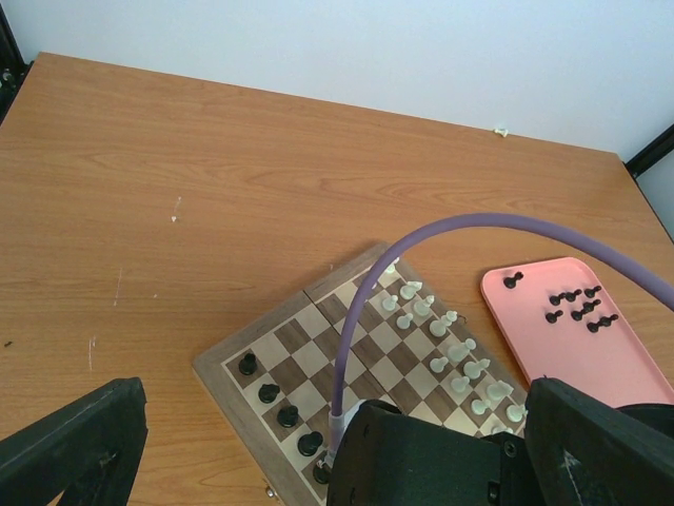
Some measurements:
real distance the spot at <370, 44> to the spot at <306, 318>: 44.5 cm
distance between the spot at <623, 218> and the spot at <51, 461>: 93.0 cm
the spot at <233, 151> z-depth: 59.6 cm
